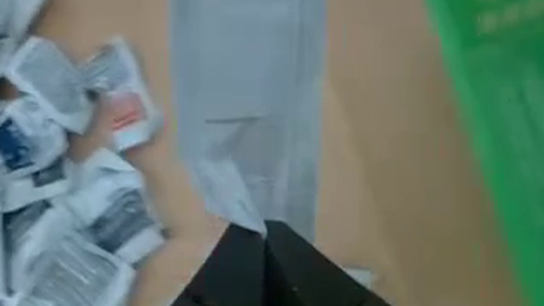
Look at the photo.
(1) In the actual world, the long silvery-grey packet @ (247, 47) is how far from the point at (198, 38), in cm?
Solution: 1.0
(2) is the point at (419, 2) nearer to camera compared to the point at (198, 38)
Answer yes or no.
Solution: no
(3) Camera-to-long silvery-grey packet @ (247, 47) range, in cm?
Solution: 11.1
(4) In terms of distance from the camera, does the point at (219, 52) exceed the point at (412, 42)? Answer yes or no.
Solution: no
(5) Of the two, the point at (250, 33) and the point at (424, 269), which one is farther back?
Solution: point at (424, 269)
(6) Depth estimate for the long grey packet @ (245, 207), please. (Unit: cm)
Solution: 10.7
